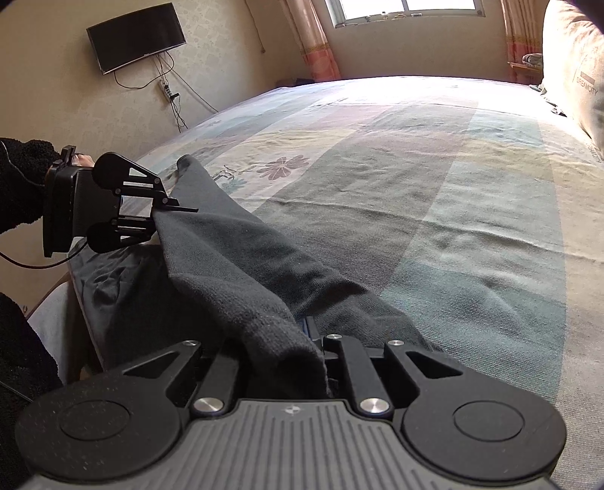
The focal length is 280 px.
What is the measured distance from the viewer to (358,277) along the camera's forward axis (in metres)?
0.264

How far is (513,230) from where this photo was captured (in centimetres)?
23.7

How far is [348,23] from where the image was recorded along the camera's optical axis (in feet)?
6.207

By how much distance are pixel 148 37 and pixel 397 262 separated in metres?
2.296

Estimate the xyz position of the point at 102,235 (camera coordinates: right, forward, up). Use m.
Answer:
(-0.239, 0.295, 0.031)

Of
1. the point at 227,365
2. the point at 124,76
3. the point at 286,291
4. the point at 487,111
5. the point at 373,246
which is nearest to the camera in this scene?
the point at 227,365

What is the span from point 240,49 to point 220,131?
1.839 metres

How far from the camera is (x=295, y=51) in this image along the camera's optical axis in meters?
2.273

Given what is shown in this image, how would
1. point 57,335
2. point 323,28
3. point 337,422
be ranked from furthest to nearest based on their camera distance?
point 323,28, point 57,335, point 337,422

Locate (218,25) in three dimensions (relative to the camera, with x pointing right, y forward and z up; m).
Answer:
(-0.678, 1.820, 2.118)

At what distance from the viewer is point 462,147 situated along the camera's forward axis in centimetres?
40.0

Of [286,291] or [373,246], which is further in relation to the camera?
[373,246]

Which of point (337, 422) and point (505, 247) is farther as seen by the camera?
point (505, 247)

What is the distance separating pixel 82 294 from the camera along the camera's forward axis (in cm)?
40.9

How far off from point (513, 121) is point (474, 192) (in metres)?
0.398

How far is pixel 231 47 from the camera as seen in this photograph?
201.5cm

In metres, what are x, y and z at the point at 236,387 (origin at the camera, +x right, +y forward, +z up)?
(-0.015, 0.067, -0.033)

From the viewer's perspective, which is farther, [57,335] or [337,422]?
[57,335]

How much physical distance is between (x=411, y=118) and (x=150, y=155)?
1205mm

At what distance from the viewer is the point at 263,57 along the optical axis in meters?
2.294

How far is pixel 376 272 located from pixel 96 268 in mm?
505

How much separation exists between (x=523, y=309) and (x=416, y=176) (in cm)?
25.6

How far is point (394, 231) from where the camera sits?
29.3 cm
